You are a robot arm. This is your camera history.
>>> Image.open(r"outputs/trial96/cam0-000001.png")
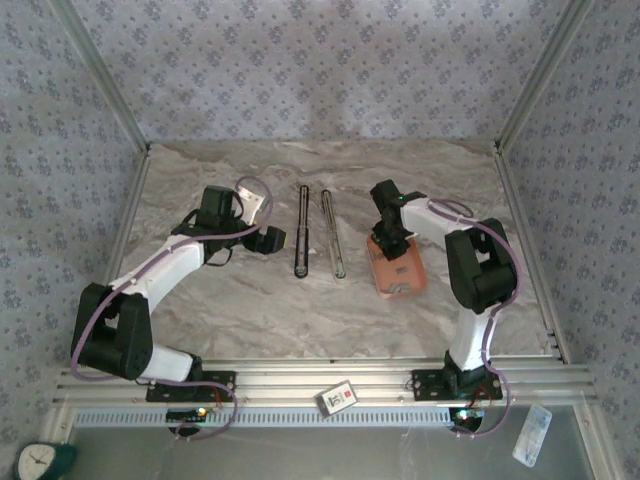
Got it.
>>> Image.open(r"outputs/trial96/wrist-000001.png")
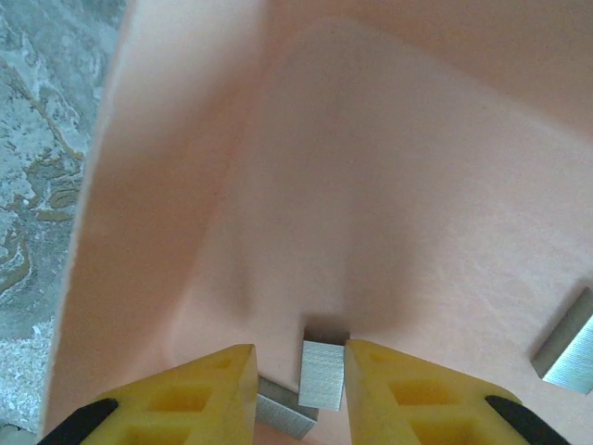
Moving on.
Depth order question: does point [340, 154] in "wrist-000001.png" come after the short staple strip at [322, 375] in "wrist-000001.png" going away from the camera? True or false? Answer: False.
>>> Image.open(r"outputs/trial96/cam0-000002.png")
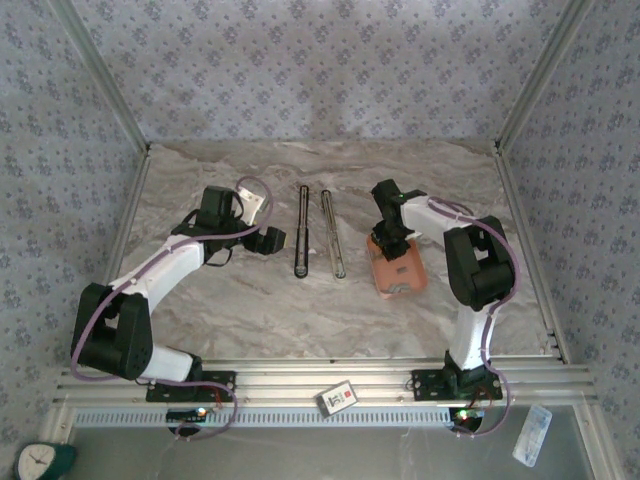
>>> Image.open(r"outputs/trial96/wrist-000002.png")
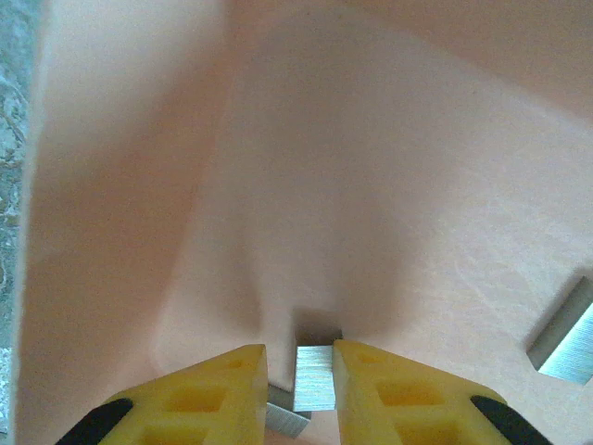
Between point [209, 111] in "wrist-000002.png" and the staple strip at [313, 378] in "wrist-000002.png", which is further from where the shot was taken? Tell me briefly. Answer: The staple strip at [313, 378] in "wrist-000002.png" lies farther out.
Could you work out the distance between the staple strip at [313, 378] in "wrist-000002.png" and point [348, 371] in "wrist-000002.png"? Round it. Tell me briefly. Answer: About 3 centimeters, straight-line.
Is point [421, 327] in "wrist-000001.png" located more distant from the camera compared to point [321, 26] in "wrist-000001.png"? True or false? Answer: True.
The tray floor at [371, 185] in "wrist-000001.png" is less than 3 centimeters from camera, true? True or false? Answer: False.
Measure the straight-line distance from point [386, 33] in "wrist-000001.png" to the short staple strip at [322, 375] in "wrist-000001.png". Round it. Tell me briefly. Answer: About 9 centimeters apart.
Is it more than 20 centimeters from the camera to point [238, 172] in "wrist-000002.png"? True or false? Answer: False.
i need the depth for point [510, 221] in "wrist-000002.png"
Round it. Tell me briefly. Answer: 8 centimeters, roughly.
